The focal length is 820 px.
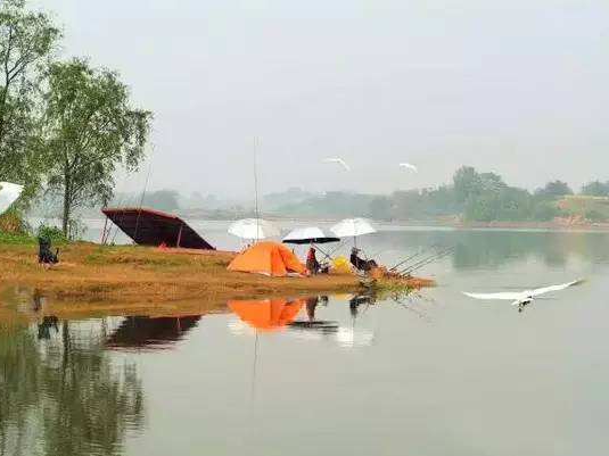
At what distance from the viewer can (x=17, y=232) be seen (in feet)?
148

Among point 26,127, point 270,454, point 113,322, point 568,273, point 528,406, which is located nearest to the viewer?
point 270,454

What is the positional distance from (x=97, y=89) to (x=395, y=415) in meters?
41.3

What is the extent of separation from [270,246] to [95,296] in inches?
418

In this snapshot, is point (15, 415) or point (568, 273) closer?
point (15, 415)

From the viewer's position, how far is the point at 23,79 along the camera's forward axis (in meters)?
51.8

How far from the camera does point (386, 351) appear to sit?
25.4 meters

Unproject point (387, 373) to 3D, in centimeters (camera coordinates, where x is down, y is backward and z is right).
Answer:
(385, -2181, 220)

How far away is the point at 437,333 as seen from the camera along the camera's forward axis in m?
29.5

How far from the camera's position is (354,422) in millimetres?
16919

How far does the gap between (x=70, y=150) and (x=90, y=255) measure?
17223 mm

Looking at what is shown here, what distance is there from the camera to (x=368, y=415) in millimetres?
17470

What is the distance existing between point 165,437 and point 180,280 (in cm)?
2134

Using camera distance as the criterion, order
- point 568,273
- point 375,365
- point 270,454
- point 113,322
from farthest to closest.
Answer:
1. point 568,273
2. point 113,322
3. point 375,365
4. point 270,454

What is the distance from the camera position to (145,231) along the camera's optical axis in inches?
1899

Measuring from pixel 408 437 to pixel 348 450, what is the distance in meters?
1.51

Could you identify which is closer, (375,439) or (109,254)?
(375,439)

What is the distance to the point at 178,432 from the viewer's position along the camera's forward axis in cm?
1568

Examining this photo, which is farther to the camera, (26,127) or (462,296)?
(26,127)

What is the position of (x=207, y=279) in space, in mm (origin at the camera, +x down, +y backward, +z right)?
(2353, -37763, -4444)

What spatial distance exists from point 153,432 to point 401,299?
84.9ft

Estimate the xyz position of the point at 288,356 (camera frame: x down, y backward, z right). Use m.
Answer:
(3.72, -23.81, -0.46)

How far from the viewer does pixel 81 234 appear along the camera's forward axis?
56978 mm
